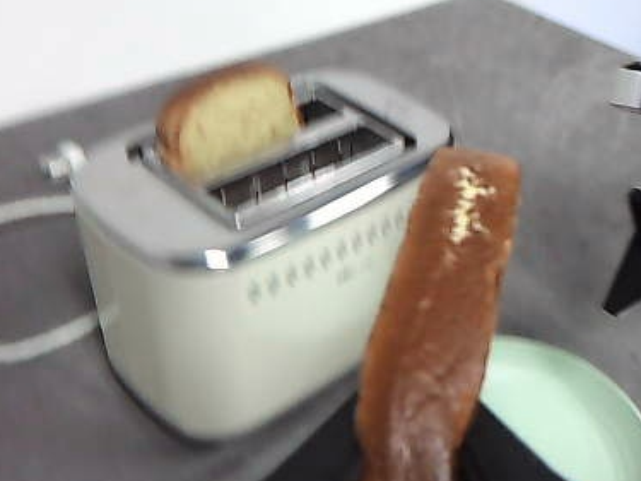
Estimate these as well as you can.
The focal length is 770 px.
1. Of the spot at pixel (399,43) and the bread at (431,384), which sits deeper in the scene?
the spot at pixel (399,43)
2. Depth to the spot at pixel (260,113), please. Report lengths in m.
0.532 m
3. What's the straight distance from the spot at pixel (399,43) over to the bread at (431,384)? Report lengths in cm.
100.8 cm
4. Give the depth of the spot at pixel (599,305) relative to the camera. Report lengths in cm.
66.4 cm
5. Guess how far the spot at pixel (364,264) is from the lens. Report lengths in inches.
20.4 in
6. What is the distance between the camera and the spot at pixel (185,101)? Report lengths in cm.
49.9 cm
